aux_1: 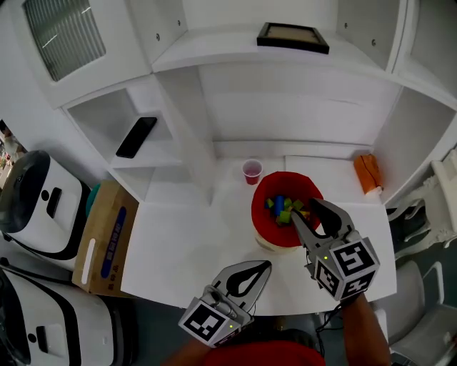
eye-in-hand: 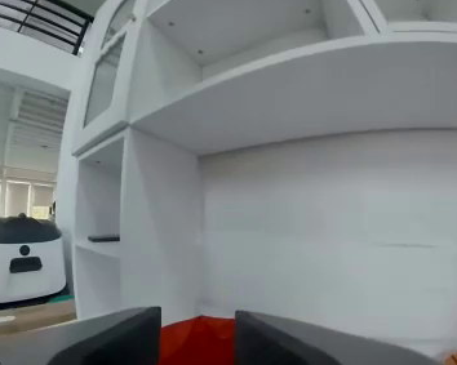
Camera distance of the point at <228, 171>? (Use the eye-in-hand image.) 48.3 cm
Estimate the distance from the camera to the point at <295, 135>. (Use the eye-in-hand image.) 38.9 cm
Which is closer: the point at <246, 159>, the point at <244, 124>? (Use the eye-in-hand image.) the point at <244, 124>
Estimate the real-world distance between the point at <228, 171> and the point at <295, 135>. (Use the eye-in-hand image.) 17.7 cm
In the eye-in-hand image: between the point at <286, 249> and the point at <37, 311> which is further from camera the point at <37, 311>
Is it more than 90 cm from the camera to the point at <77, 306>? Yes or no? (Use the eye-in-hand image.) no
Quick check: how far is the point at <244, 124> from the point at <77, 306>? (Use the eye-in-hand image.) 62.9 cm
